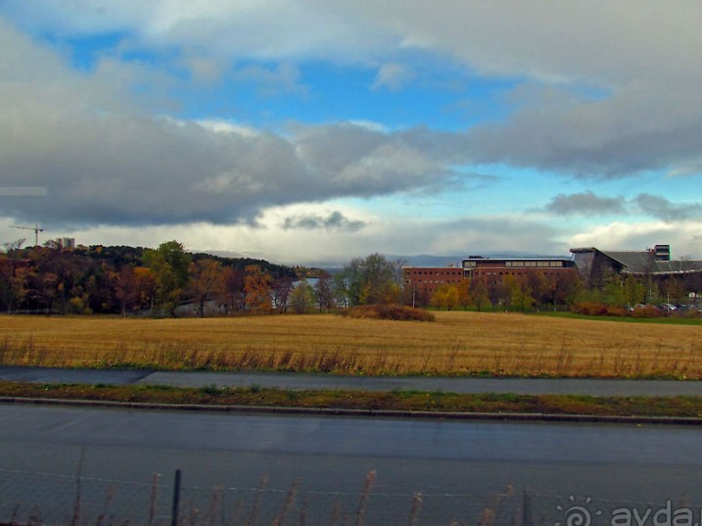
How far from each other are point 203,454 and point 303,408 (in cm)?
383

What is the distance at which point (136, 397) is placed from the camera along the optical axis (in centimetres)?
1409

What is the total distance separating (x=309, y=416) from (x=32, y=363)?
41.0 ft

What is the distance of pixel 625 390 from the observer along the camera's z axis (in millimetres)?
16297

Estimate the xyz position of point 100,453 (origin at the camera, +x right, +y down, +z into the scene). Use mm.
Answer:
(-3827, 2903, 9486)

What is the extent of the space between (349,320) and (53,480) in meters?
50.9

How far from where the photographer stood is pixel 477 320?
6587cm

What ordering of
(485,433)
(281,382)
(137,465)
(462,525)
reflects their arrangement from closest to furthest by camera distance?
1. (462,525)
2. (137,465)
3. (485,433)
4. (281,382)

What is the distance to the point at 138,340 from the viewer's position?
33.2 meters

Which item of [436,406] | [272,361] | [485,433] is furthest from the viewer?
[272,361]

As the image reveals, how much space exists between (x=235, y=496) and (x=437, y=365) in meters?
14.6

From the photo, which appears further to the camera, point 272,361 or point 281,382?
point 272,361

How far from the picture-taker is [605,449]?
10.1 meters

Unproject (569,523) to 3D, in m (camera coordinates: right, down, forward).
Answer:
(2.26, 2.70, 6.47)

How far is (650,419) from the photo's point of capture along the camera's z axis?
40.6 ft

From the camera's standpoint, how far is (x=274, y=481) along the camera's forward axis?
8.08 metres

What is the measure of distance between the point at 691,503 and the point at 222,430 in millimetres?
7478

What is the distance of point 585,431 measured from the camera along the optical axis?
1152cm

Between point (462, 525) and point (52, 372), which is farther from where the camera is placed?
point (52, 372)

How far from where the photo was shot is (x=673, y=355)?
28.3 meters

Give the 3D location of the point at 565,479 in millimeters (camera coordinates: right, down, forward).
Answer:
(2848, 2877, 8290)

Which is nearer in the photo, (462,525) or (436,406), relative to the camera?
(462,525)

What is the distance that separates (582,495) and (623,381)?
11.6 meters
